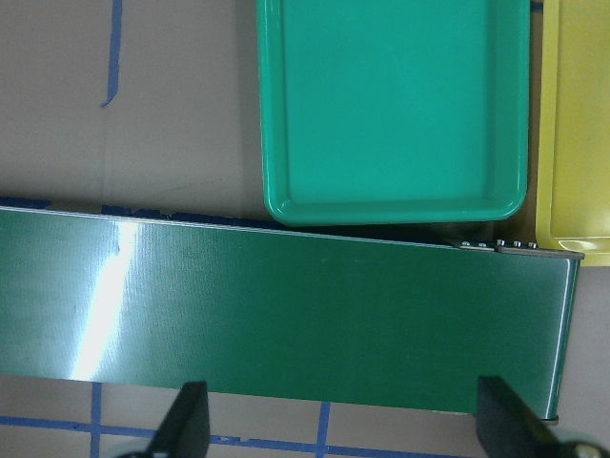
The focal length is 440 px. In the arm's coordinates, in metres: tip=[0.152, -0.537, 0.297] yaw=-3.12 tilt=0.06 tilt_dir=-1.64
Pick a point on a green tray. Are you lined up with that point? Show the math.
Green tray: at (395, 99)
Spot straight below the gripper: (320, 282)
Offset right in the picture: about 0.080 m
Offset up in the picture: about 0.170 m
Picture right, in the arm's axes = (cos(yaw), sin(yaw)) = (cos(-3.12), sin(-3.12)) = (-1.000, -0.022)
Picture up, in the arm's axes = (-sin(yaw), cos(yaw)) = (0.022, -1.000)
Move = offset right * picture right + offset up * picture up = 0.080 * (-1.000, -0.022) + 0.170 * (0.022, -1.000) = (-0.076, -0.172) m
Goal = tip + move = (0.152, -0.537) + (-0.076, -0.172) = (0.076, -0.709) m
Length of the move = sqrt((-0.076)^2 + (-0.172)^2) = 0.188 m
Lined up (within 0.02 m)? 0.188 >= 0.02, so no
